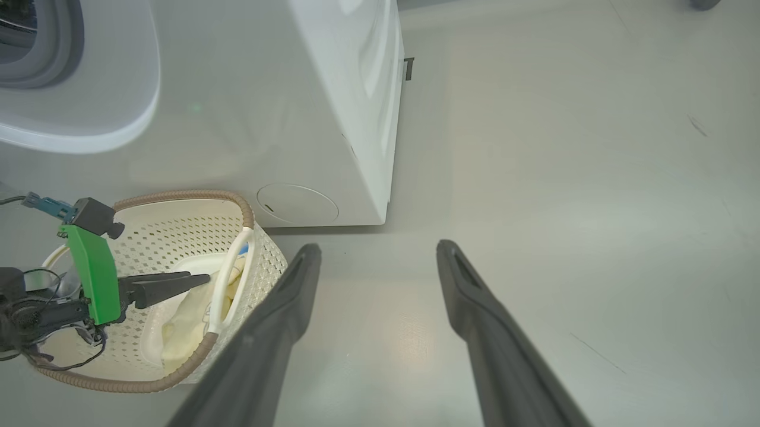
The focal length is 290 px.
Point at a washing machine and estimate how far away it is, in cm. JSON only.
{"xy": [309, 106], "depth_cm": 23.9}
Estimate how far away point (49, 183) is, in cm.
39.9
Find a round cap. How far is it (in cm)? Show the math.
Location: (297, 204)
Endpoints: (258, 191), (335, 218)
Span in the image = √((335 − 258)² + (218 − 191)²) = 82 px
Actual span ≈ 10.4 cm
Depth = focal length × actual span / span in the image = 290 × 10.4 / 82 = 36.8 cm
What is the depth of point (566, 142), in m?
0.435
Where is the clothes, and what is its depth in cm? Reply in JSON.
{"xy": [184, 323], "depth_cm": 30.7}
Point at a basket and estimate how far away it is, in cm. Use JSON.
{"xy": [177, 196], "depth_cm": 38.3}
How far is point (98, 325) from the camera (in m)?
0.242
